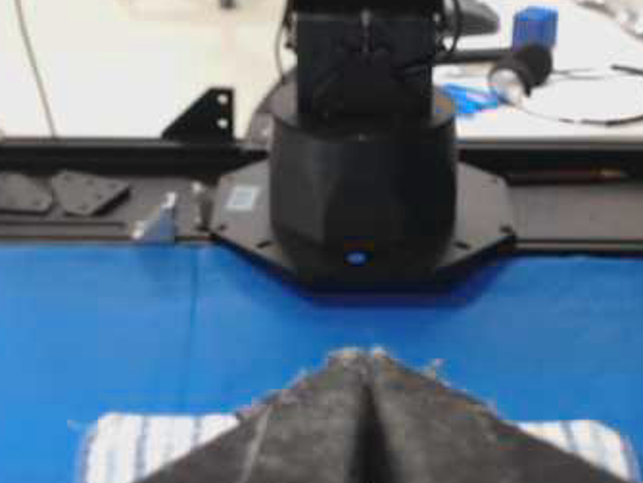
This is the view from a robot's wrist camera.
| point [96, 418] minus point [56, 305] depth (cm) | -10.6 |
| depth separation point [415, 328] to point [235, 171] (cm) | 15.2 |
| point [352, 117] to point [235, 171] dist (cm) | 17.5 |
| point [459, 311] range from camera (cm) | 76.2 |
